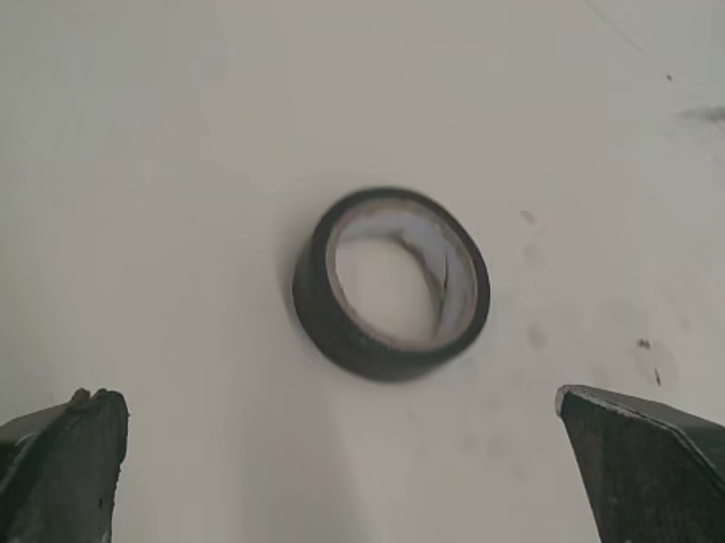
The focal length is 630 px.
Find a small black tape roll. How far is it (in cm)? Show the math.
Position in the image: (353, 353)
Edges: (321, 218), (457, 354)
Span in pixels = √((457 − 321)² + (354 − 218)²) = 192 px
Physical span ≈ 4.7 cm
Distance = focal length × physical span ÷ span in pixels = 630 × 4.7 ÷ 192 = 15.4 cm
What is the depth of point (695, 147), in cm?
23.3
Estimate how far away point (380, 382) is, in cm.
15.2
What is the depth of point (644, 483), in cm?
7.7
